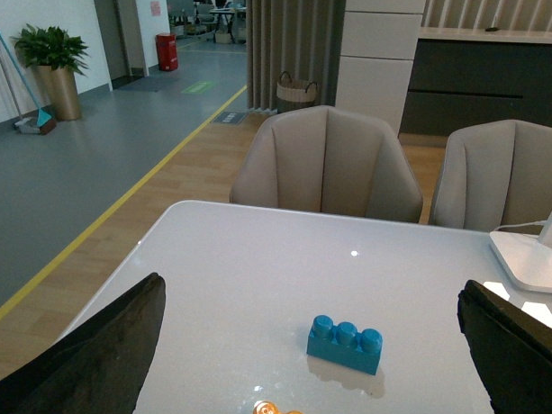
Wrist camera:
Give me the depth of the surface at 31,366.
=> 0.064 metres.
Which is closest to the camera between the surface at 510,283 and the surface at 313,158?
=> The surface at 510,283.
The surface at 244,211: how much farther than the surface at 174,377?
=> 0.382 metres.
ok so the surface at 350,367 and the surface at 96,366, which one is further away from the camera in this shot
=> The surface at 350,367.
